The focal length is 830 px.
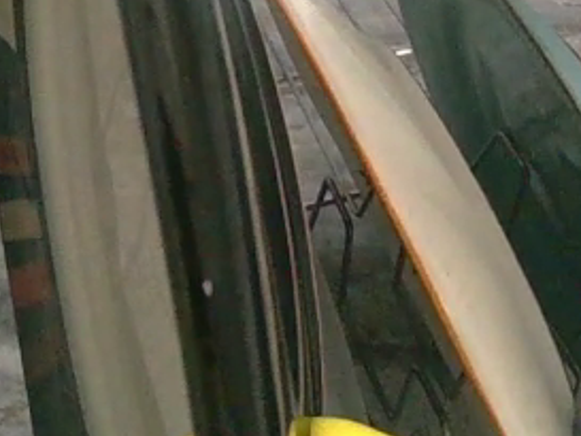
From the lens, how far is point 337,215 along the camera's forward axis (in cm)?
41.3

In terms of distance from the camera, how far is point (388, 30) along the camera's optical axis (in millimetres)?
491

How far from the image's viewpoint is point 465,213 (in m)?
0.198

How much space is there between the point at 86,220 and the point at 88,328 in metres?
0.027

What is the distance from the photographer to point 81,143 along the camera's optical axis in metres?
0.194

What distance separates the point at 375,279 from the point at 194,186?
33.7 cm

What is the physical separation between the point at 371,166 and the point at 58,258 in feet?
0.285

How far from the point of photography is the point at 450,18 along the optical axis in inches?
9.87

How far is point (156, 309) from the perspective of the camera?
0.188m

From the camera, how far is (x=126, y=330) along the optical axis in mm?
196

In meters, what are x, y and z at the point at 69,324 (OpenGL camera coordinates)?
(-0.056, -0.027, -0.212)

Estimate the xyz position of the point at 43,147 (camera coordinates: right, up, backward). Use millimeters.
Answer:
(-63, 18, -209)

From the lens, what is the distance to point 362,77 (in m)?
0.199

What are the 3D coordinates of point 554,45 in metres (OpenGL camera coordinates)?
(0.063, 0.041, -0.196)

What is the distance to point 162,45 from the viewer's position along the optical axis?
0.199ft
